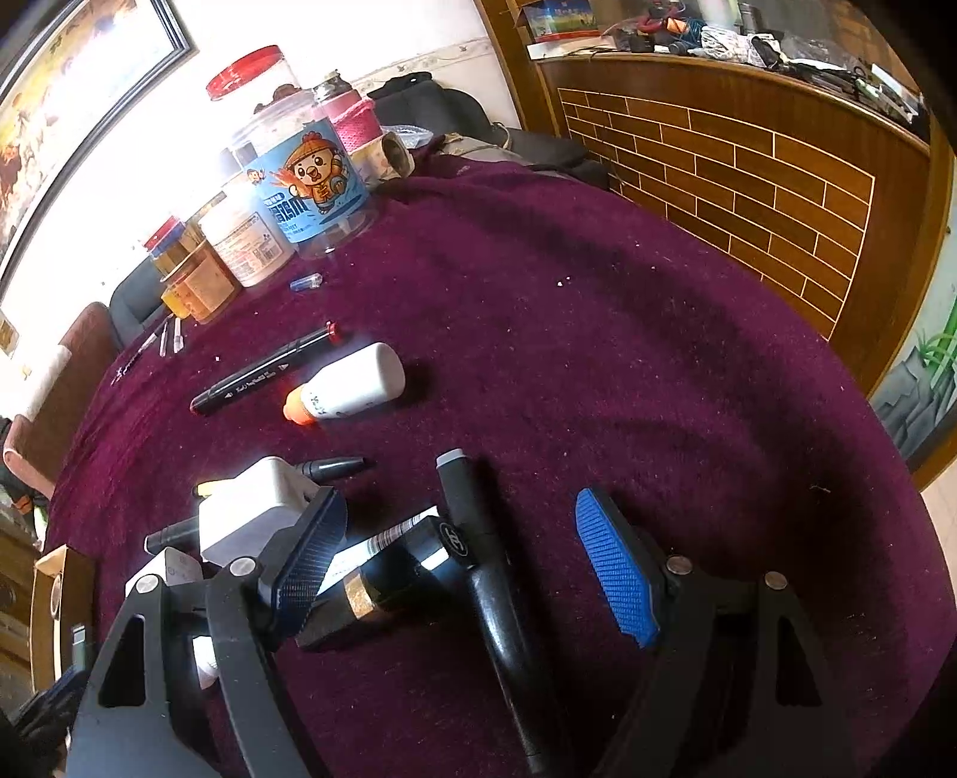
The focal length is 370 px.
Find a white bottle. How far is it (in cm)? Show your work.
Pixel: (353, 383)
Edges: (331, 363), (355, 414)
Size in the image = √((355 − 331)² + (414 − 363)²) = 56 px
Physical size ≈ 2.7 cm
Depth = focal length × physical size / size in the image = 370 × 2.7 / 56 = 17.8 cm
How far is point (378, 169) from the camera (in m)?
0.35
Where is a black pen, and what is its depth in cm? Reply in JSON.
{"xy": [478, 539], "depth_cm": 11.1}
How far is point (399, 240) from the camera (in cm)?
28.3
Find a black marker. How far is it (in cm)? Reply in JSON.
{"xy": [263, 374], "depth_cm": 22.5}
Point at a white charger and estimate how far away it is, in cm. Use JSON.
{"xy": [251, 515], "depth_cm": 10.7}
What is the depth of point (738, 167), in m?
0.44
